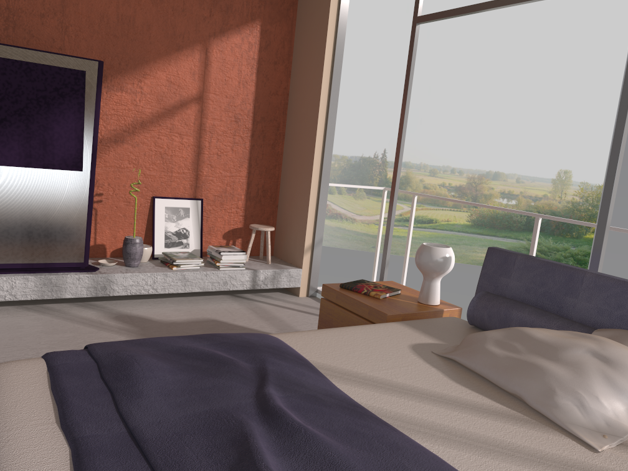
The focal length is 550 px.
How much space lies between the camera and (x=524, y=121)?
20721 mm

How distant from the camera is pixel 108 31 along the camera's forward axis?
444 cm

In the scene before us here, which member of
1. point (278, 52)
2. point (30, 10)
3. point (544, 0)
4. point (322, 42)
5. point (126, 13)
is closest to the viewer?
point (30, 10)

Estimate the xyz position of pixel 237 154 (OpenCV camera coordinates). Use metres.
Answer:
(-0.73, -0.76, 5.22)

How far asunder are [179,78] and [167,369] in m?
3.57

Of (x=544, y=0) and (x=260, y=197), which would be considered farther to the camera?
(x=544, y=0)

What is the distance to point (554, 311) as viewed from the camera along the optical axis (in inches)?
101

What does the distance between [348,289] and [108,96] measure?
106 inches

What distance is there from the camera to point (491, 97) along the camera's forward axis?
2075 centimetres

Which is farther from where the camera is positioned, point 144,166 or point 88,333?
point 144,166

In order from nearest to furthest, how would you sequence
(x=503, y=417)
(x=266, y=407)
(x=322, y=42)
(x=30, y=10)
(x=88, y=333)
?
(x=266, y=407), (x=503, y=417), (x=88, y=333), (x=30, y=10), (x=322, y=42)

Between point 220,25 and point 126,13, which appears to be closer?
point 126,13

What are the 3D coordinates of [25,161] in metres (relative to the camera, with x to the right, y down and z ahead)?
(-2.03, -0.52, 3.91)

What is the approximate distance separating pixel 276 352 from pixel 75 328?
2.27 meters

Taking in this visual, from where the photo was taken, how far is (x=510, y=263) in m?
2.82

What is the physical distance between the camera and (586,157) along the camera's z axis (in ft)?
67.6

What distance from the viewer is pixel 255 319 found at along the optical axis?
4386mm

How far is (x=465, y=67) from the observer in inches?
816

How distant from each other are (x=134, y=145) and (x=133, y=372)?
335 centimetres

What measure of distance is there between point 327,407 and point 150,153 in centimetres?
365

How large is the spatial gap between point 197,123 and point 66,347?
2.35m

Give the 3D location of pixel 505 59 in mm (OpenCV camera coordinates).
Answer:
(7118, -6539, 20509)

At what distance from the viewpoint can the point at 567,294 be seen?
2541 mm
